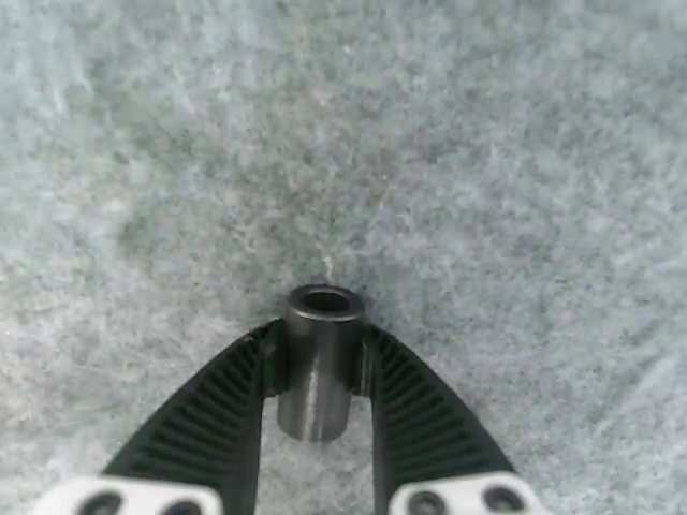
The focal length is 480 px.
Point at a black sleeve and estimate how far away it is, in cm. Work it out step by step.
Pixel: (319, 377)
Edge pixels: (320, 442), (332, 286)
Size in pixels = sqrt((332 - 320)^2 + (442 - 286)^2) = 156 px
Physical size ≈ 3.8 cm
Depth = focal length * physical size / size in pixels = 480 * 3.8 / 156 = 11.7 cm
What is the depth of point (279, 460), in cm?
13.9
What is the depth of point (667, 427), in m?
0.132
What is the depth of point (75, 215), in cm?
11.9
